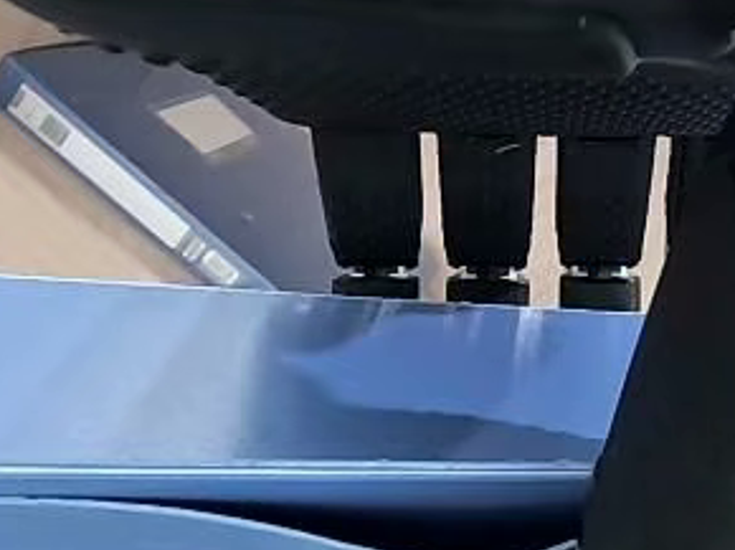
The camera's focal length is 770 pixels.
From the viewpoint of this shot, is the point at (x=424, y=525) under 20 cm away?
Yes.
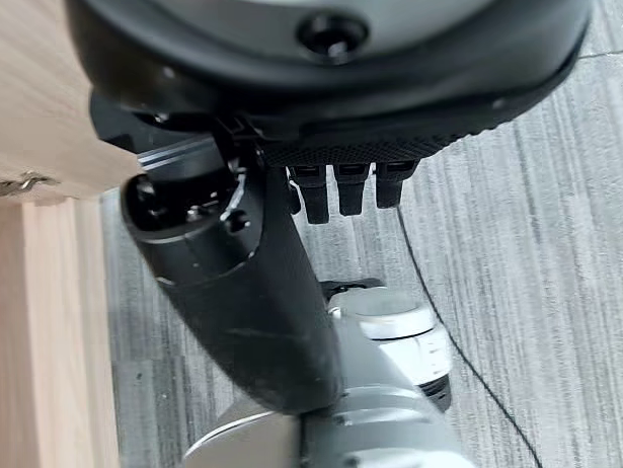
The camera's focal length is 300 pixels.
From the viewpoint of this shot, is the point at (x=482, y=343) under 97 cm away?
Yes.
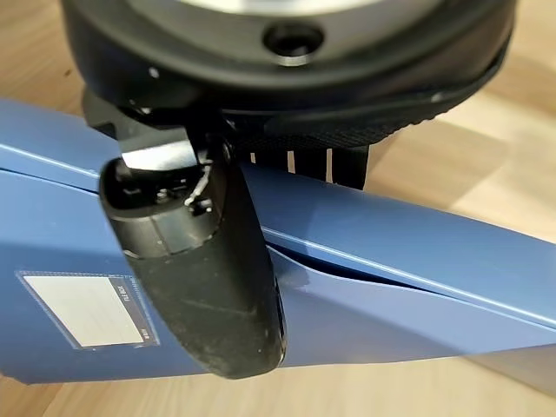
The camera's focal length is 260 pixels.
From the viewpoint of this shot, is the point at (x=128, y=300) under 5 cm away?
No.
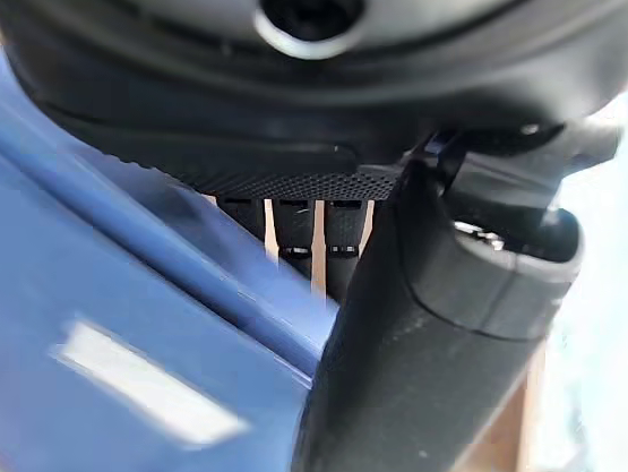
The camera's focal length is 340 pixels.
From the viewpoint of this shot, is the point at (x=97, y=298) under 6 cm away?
No.
